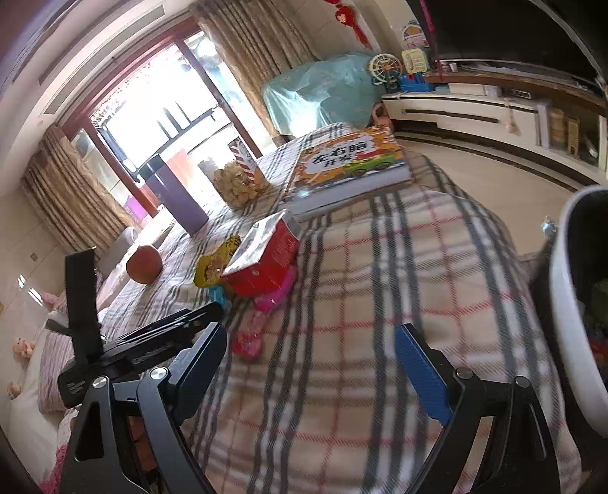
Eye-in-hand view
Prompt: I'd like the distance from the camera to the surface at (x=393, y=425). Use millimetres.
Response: 101 millimetres from the camera.

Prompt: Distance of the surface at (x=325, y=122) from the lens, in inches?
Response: I'd say 56.7 inches.

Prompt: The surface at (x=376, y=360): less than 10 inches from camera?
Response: yes

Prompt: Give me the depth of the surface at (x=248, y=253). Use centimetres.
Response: Depth: 20.0 centimetres.

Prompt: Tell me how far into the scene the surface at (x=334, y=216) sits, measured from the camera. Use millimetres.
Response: 247 millimetres.

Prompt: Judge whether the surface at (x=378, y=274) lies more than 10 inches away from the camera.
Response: no

